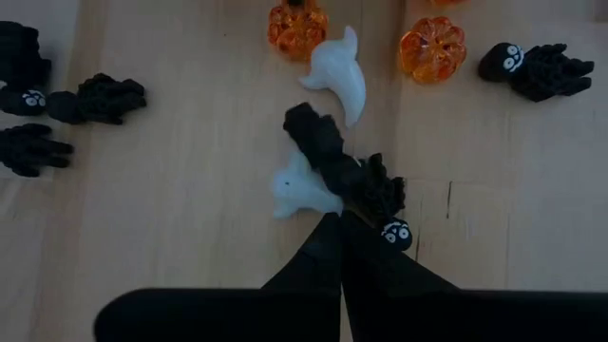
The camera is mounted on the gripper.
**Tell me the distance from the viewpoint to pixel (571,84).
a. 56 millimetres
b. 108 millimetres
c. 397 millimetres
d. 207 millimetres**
b

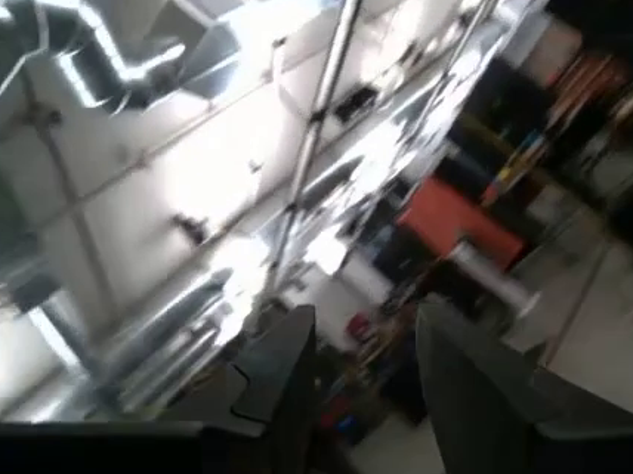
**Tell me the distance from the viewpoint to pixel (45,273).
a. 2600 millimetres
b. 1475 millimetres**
a

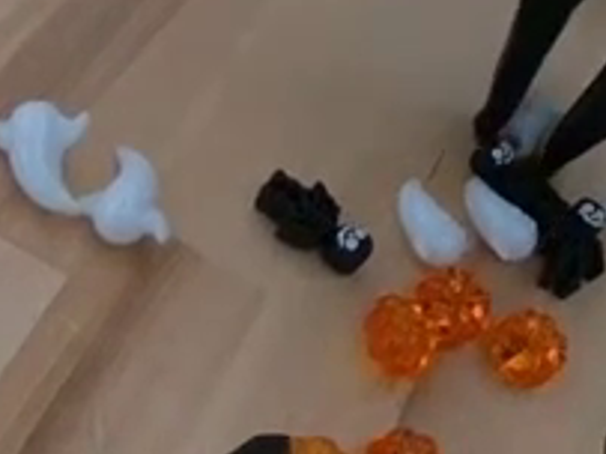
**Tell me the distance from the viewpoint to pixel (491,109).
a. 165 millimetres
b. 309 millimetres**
b

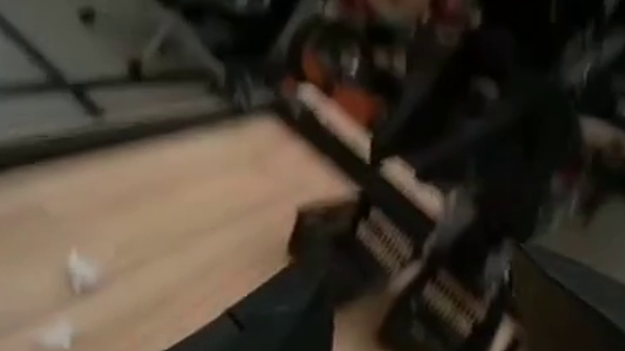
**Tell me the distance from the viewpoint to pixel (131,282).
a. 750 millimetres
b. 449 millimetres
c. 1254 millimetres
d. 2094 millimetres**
b

